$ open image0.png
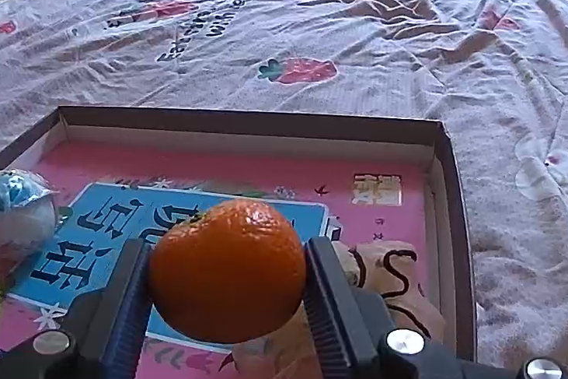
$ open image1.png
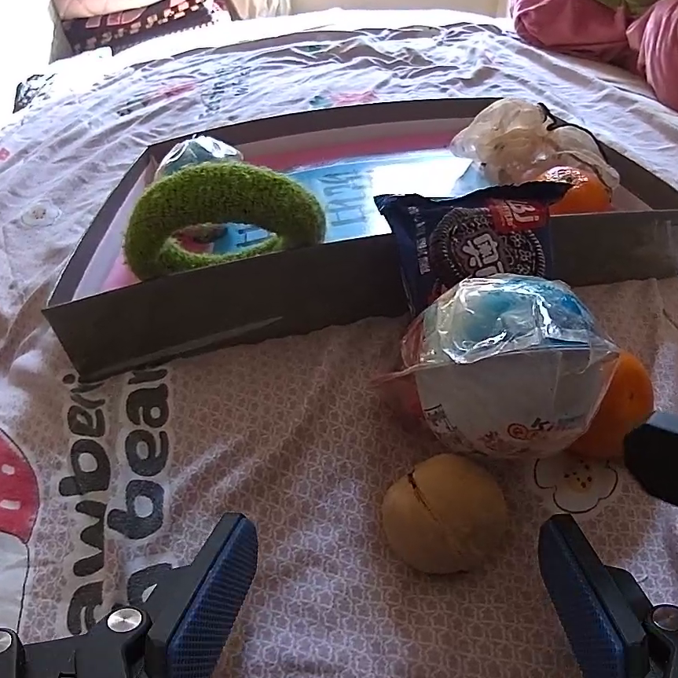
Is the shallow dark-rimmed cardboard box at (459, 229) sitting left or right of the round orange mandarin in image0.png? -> right
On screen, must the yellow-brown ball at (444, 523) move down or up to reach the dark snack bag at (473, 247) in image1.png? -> up
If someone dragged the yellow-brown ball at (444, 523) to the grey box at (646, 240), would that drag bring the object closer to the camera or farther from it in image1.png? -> farther
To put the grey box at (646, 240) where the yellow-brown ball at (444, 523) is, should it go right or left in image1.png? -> left
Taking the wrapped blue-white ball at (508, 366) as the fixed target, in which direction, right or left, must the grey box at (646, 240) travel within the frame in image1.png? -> left
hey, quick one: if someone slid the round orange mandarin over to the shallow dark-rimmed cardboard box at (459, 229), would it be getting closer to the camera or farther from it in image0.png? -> farther
